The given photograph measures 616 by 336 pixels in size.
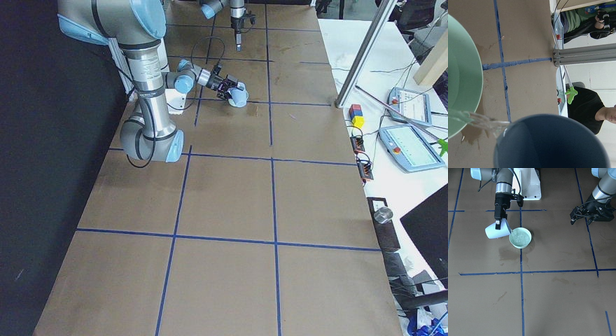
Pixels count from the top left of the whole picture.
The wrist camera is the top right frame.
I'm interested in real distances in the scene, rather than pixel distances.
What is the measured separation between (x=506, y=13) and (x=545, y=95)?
11.89 inches

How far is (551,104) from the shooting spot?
0.63 meters

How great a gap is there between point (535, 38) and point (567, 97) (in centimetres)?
82.9

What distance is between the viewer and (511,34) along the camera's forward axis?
366 millimetres

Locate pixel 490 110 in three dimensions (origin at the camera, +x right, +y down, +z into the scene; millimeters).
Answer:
(-70, 45, 287)

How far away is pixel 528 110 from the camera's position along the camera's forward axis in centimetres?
43.4

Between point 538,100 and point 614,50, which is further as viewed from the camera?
point 614,50

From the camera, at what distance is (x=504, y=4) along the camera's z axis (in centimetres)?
33.9

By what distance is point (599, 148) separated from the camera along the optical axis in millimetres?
158

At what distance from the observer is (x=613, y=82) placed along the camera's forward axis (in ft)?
7.78

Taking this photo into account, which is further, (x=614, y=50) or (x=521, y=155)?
(x=614, y=50)

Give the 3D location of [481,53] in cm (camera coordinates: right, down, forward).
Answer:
(-8.1, -5.0, 27.1)

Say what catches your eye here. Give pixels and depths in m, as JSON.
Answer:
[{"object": "bowl", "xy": [475, 68], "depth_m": 0.199}, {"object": "cup", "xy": [552, 146], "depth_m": 0.177}]

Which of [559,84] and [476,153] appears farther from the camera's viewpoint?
[559,84]

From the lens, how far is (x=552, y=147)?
176mm

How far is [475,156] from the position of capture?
0.25m

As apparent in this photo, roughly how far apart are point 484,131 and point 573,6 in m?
1.18

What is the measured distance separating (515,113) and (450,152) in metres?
0.17
